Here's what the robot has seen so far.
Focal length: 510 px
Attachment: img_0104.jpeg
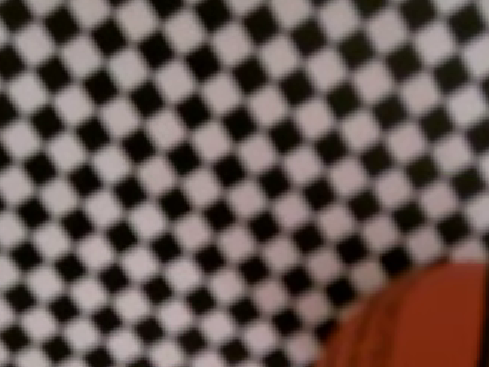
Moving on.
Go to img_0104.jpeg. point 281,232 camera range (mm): 112
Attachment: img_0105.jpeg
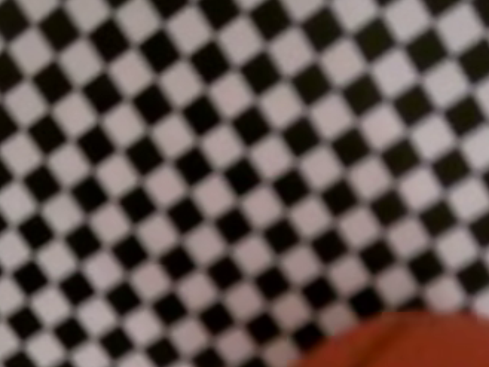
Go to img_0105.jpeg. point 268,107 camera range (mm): 105
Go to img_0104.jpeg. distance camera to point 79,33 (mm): 113
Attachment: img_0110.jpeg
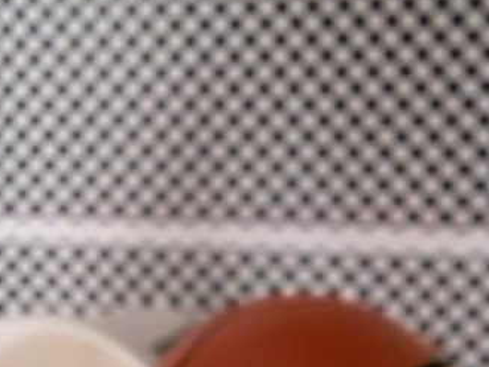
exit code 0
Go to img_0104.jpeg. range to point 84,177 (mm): 116
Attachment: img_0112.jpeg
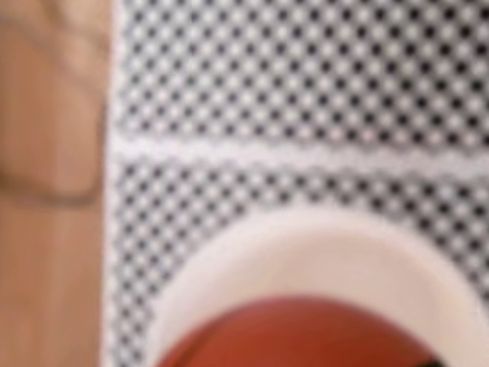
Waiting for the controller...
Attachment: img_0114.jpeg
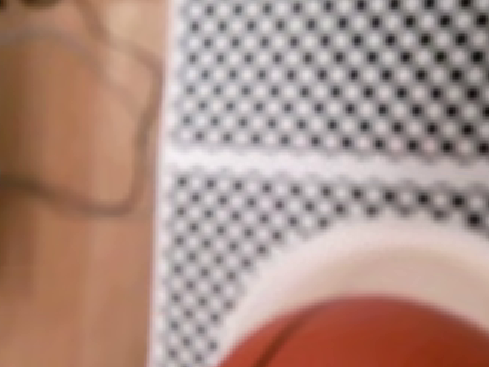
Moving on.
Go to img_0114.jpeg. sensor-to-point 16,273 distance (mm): 1039
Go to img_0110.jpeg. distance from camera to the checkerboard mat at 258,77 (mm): 235
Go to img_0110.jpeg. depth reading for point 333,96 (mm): 231
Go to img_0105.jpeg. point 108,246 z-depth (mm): 110
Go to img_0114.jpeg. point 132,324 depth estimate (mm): 941
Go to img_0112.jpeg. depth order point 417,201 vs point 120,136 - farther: point 120,136
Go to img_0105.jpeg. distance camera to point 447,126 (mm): 101
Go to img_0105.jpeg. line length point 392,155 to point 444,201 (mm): 14
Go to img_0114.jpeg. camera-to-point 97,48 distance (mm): 989
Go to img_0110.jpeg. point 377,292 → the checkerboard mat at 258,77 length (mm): 110
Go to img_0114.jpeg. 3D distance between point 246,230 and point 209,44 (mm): 83
